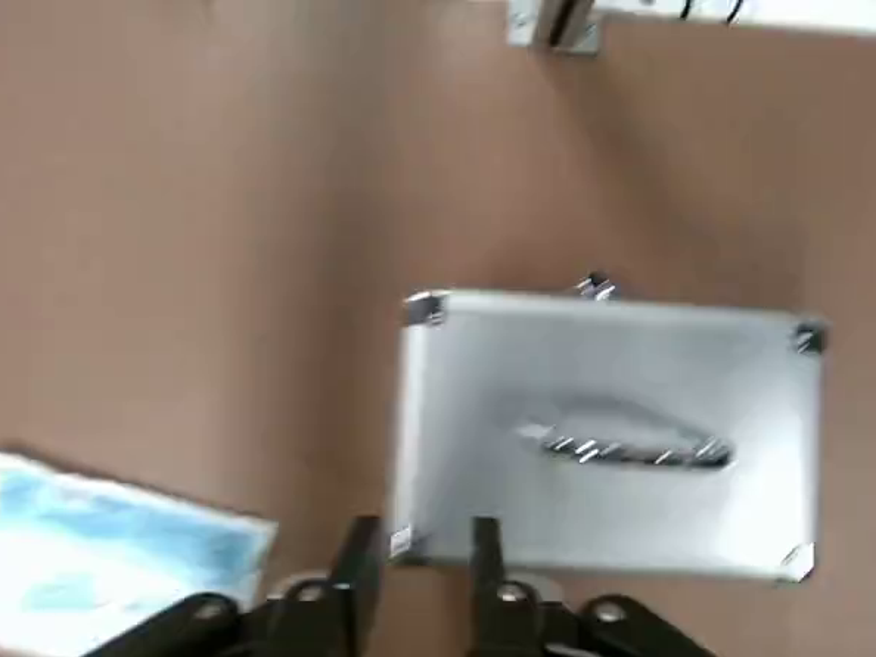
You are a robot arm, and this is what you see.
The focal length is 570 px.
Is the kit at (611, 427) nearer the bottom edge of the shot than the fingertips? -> No.
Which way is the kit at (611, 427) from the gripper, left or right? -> Aligning the TCP with the kit at (611, 427) requires a shift to the right.
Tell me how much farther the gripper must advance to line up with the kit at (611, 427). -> For the fingertips to be even with the kit at (611, 427), the arm must advance 0.199 metres.
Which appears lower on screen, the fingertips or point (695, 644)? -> Point (695, 644) is lower in the 2D image.
